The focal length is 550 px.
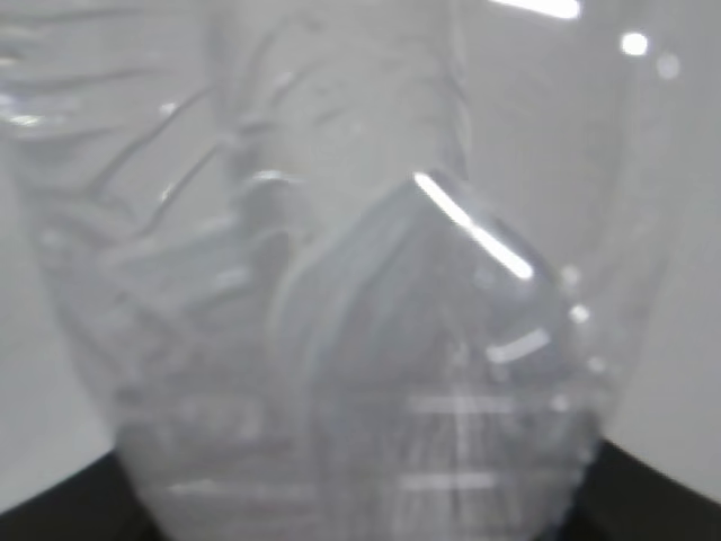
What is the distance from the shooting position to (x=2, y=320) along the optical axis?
25.1 centimetres

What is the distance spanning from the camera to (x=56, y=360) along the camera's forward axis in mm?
280

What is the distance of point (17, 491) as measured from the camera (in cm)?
26.2

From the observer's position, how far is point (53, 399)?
279 mm

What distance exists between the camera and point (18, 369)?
0.851ft

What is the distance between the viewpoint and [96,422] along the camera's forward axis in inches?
12.07

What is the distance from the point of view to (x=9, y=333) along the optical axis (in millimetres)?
254

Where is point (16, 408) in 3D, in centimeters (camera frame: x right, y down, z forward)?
(-16.2, 7.4, 26.0)

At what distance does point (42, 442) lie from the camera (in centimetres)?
27.4

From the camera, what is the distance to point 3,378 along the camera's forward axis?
9.95 inches
